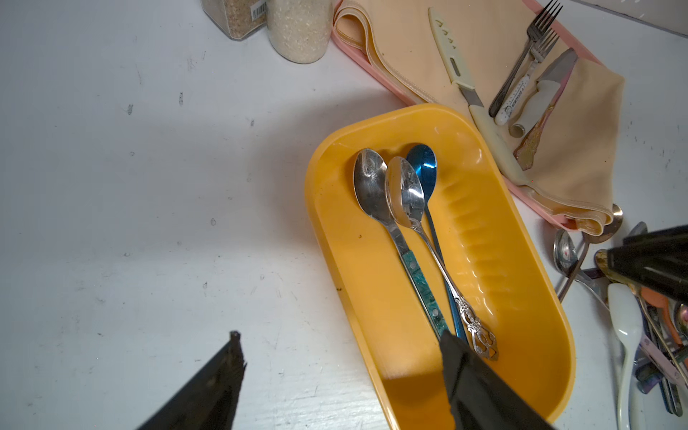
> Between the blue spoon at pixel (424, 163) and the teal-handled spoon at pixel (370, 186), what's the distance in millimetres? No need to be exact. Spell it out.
fifty-seven millimetres
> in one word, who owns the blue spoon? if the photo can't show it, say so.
unknown
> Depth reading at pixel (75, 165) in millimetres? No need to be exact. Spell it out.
one hundred ninety millimetres
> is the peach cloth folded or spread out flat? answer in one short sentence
the peach cloth is folded.
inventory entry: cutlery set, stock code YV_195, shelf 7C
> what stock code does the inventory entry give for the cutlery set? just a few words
stock code YV_195
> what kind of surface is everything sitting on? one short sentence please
everything is on a white surface with some scuffs and marks.
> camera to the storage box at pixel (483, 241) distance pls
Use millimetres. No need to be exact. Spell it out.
two hundred thirty-five millimetres
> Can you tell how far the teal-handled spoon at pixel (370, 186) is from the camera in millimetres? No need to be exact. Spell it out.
two hundred thirteen millimetres
